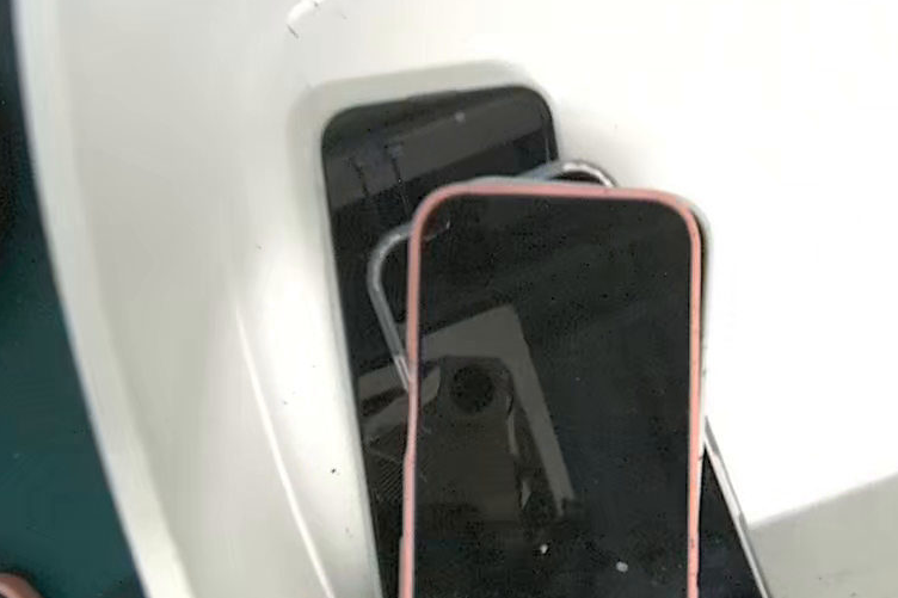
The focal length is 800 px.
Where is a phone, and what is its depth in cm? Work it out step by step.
Position in the image: (549, 592)
Edges: (404, 496), (697, 502)
Size in pixels = sqrt((697 - 404)^2 + (502 - 496)^2) = 293 px
True size: about 7.4 cm
Depth = focal length * true size / size in pixels = 800 * 7.4 / 293 = 20.2 cm
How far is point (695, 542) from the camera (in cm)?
20.5
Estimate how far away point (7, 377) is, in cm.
24.1
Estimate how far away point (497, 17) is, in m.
0.25
